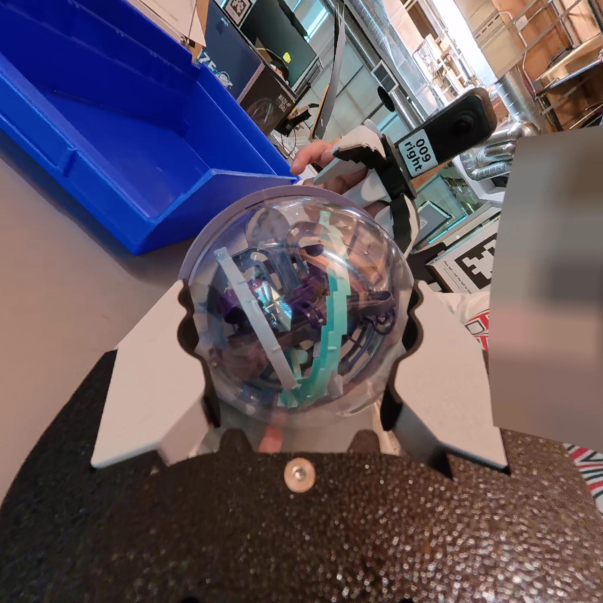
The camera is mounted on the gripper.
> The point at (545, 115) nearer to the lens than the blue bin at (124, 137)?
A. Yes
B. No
B.
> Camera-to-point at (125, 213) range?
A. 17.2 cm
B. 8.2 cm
A.
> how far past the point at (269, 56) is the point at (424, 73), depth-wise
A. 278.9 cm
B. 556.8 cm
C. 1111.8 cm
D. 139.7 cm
D.
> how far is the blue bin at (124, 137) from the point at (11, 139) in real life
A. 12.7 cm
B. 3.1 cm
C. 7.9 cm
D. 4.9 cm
A.
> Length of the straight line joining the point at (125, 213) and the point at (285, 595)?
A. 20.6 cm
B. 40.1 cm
A.
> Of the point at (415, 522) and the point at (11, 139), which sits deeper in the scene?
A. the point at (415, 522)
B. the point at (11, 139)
B.
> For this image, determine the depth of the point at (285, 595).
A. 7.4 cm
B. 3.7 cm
B.
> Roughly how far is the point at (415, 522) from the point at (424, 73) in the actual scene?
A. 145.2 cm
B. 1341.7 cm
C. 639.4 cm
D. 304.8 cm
C.
